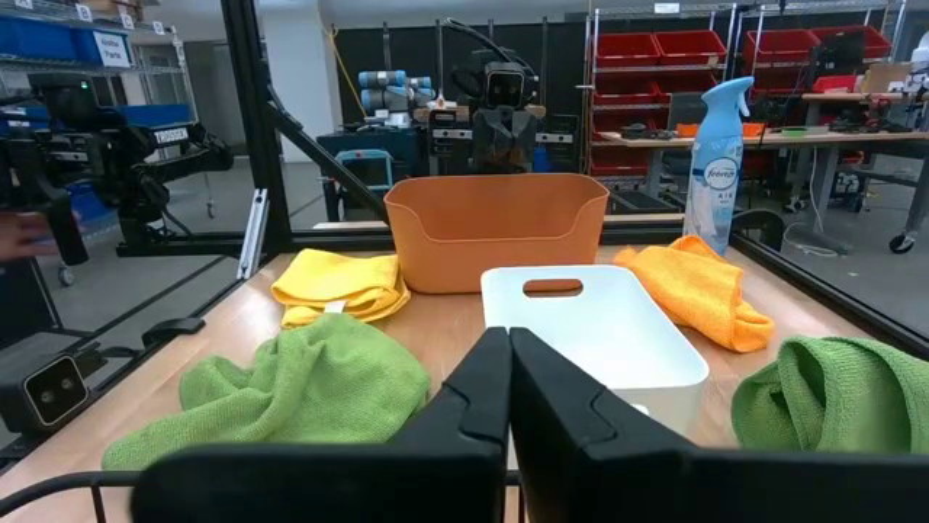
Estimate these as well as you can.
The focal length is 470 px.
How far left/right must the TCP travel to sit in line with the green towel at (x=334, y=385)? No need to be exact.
11 cm to the left

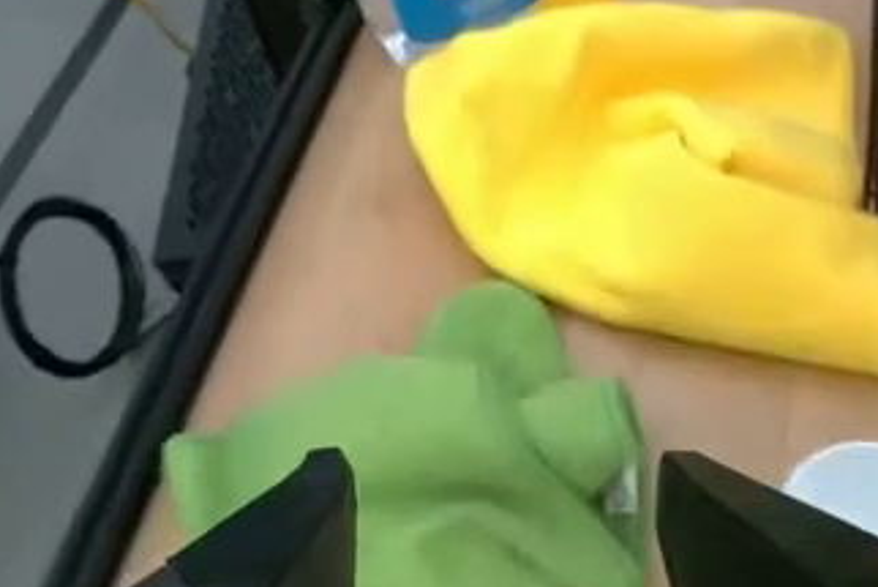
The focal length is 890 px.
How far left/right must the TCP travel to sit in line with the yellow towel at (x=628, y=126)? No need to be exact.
8 cm to the right

